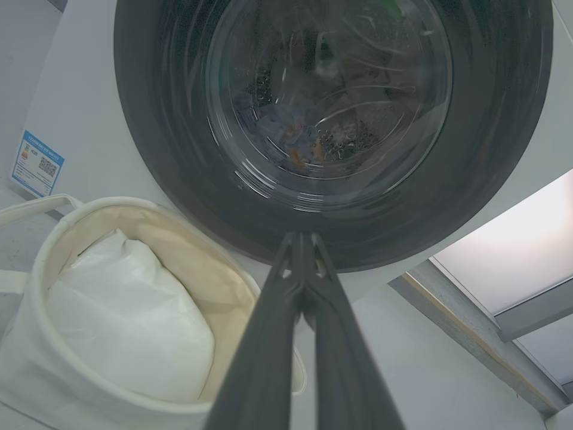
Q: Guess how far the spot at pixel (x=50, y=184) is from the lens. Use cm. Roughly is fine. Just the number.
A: 54
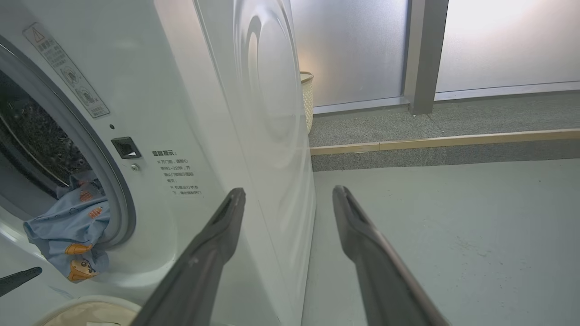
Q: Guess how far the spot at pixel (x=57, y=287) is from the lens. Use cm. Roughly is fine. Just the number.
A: 47
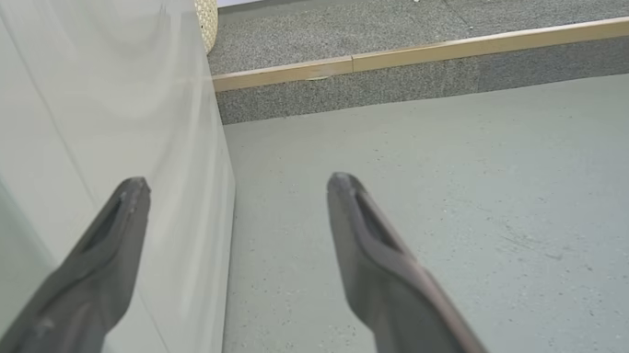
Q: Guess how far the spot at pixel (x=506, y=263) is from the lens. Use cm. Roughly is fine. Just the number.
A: 70
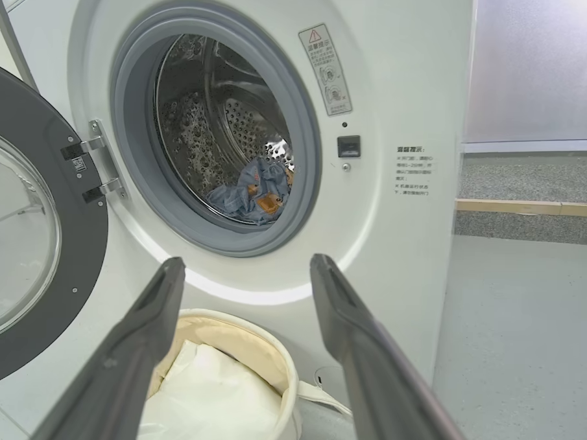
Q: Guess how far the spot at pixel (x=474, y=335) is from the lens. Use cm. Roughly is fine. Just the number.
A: 74
